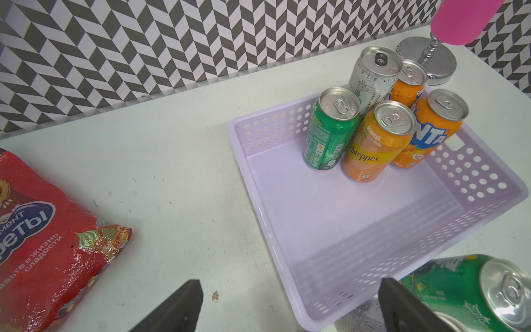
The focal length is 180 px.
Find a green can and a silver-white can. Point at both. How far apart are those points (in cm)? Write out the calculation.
Green can: pixel (334, 119), depth ≈ 23.8 cm
Silver-white can: pixel (377, 70), depth ≈ 23.1 cm
Difference across the image ≈ 7.4 cm
Depth difference = 23.8 - 23.1 = 0.7 cm
Straight-line distance = sqrt(difference across the image^2 + depth difference^2) = sqrt(7.4^2 + 0.7^2) = 7.4 cm
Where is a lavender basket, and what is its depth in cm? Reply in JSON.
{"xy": [349, 233], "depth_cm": 29.1}
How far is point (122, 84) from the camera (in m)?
0.367
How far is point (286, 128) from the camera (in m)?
0.325
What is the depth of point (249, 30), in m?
0.393
